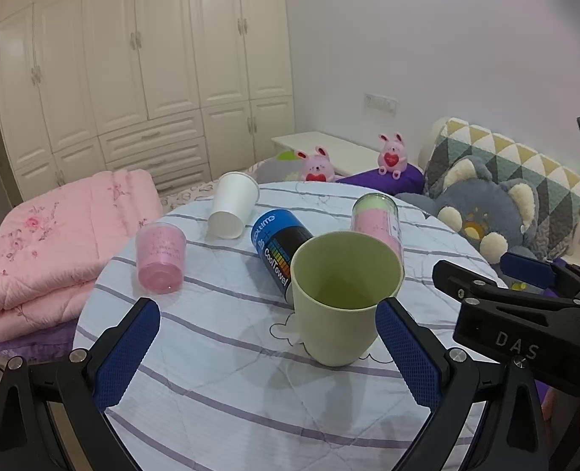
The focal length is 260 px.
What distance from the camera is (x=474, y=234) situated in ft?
2.130

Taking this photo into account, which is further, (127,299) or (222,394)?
(127,299)

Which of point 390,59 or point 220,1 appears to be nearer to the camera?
point 390,59

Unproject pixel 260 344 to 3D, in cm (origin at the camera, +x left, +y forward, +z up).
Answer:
(2.6, 23.1, -10.3)

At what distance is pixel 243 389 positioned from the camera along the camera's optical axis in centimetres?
19.0

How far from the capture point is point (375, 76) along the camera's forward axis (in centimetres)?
120.2

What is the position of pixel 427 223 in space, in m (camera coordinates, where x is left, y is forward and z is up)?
(-0.225, 0.384, 0.017)

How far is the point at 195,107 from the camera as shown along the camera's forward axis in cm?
163.1

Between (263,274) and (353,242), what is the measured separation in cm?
14.0

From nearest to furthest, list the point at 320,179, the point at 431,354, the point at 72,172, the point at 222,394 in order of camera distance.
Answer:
the point at 431,354, the point at 222,394, the point at 320,179, the point at 72,172

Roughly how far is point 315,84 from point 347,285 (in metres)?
1.843

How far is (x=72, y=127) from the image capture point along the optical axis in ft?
3.948

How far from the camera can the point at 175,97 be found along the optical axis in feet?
4.987

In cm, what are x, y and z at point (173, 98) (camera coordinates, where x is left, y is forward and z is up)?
(80.4, 151.4, 96.5)

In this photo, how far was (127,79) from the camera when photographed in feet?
4.171

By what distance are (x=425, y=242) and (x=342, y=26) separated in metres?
1.545

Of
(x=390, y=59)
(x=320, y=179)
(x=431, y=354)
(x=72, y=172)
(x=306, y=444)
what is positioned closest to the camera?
(x=431, y=354)

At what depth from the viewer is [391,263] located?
0.180 meters

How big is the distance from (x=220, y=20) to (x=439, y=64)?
149.7 centimetres

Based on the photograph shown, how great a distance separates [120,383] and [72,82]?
1993mm

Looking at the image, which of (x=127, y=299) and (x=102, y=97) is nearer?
(x=127, y=299)

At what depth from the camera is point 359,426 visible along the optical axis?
159 mm

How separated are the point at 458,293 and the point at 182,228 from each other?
14.89 inches
